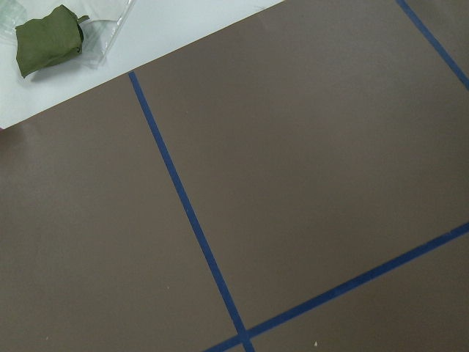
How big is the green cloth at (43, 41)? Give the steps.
Real size ≈ 12.4 cm
Edge pixels: (16, 55), (79, 25)
Apparent size = √((79 − 16)² + (55 − 25)²) = 70 px
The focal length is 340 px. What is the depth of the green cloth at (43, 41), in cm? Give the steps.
Depth = focal length × real size / apparent size = 340 × 12.4 / 70 = 60.2 cm
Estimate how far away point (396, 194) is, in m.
0.41
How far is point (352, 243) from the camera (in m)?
0.40
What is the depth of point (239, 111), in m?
0.47
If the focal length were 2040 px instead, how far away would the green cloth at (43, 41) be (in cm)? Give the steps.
Depth = focal length × real size / apparent size = 2040 × 12.4 / 70 = 361.4 cm
